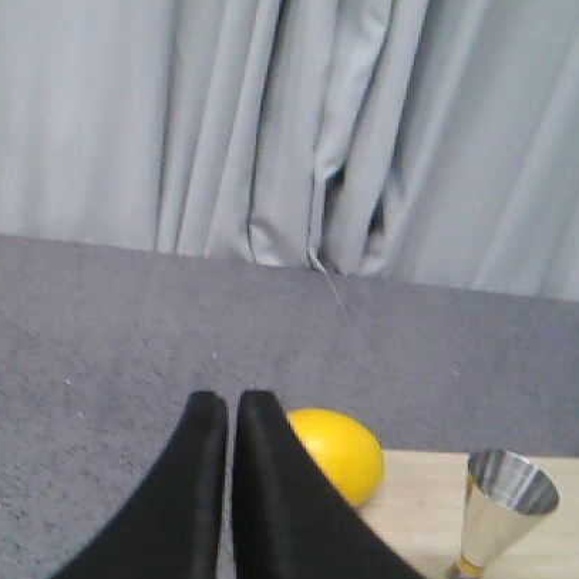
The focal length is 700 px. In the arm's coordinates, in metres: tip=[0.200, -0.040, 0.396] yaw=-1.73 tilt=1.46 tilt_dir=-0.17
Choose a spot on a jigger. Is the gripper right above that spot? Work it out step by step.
Jigger: at (510, 497)
Spot straight below the gripper: below the image
Gap right in the image ≈ 0.192 m
Gap up in the image ≈ 0.193 m
Image right, in the arm's axes = (cos(yaw), sin(yaw)) = (cos(-1.73), sin(-1.73)) = (-0.159, -0.987)
Image up, in the arm's axes = (-sin(yaw), cos(yaw)) = (0.987, -0.159)
Move = gap right × image right + gap up × image up = 0.192 × (-0.159, -0.987) + 0.193 × (0.987, -0.159) = (0.160, -0.220) m
New position = tip + move = (0.200, -0.040) + (0.160, -0.220) = (0.360, -0.260) m
Distance to move = √(0.160² + (-0.220)²) = 0.272 m
Lined up (within 0.02 m)? 0.272 ≥ 0.02, so no
